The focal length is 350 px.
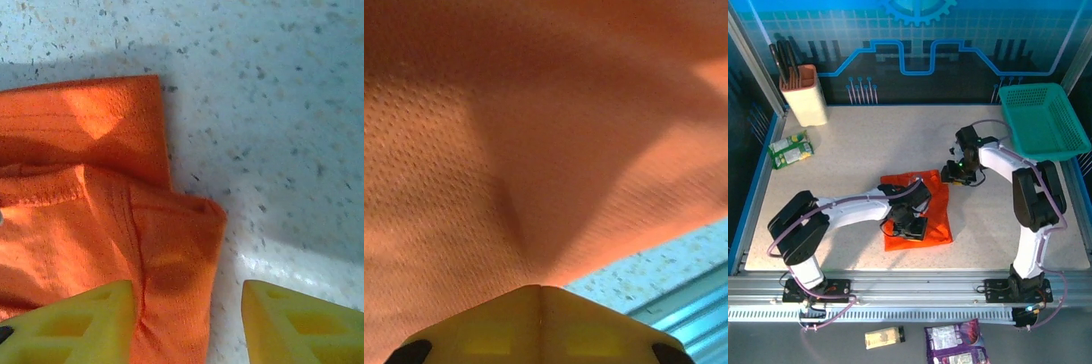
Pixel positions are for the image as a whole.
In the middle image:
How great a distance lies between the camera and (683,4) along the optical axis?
0.086m

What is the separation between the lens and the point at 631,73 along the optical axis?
9.0cm

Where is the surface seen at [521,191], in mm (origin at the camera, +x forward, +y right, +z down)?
(97, -7, 3)

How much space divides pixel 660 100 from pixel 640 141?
0.50 inches

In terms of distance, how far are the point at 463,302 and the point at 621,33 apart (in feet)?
0.292

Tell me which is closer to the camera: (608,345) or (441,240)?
(608,345)

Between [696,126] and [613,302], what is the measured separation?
94 millimetres

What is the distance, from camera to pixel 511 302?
0.080 metres

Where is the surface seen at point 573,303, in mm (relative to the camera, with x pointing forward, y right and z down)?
(79, 6, 27)

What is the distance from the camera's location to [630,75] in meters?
0.090

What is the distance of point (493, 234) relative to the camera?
101 mm

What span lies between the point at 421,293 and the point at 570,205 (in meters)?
0.051

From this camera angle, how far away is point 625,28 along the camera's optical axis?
8.4cm

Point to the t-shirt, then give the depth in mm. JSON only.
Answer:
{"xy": [473, 141], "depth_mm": 82}

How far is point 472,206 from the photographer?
9.3 cm

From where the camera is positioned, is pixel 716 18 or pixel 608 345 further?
pixel 716 18

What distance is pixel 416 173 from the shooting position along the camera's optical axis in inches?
3.16
